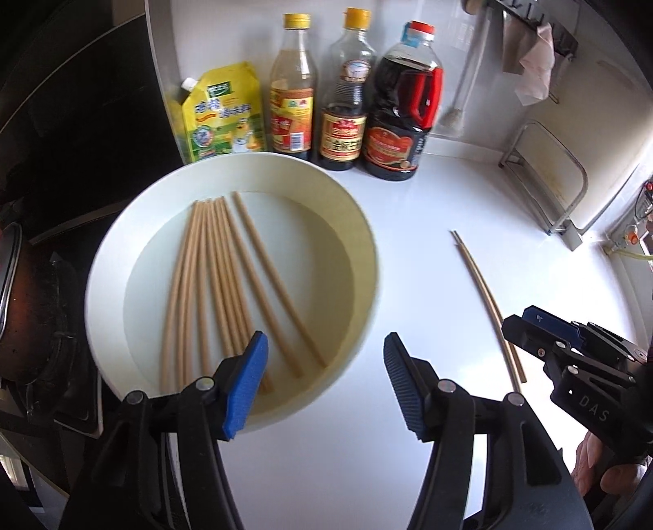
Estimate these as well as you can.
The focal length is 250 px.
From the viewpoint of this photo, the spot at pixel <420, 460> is 18.3 cm away.
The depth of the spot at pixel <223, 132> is 32.3 cm.
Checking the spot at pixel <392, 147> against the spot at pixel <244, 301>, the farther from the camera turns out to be the spot at pixel <392, 147>.
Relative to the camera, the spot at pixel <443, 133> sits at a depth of 41.3 cm.
